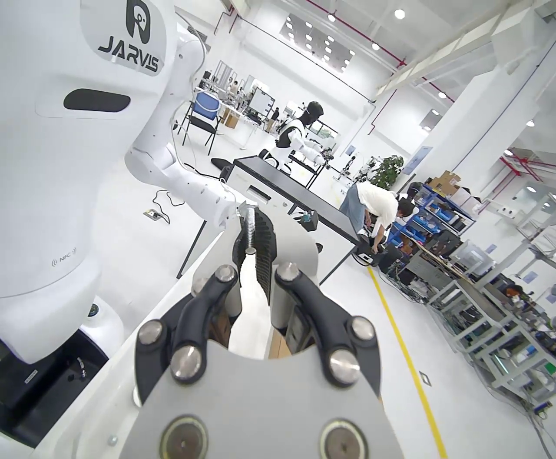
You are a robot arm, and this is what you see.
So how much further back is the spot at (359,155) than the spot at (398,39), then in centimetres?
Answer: 170
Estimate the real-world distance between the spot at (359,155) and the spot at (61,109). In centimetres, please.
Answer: 705
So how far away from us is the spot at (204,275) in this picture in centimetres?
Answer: 9
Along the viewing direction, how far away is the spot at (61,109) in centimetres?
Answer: 17
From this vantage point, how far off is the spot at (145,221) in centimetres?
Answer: 177
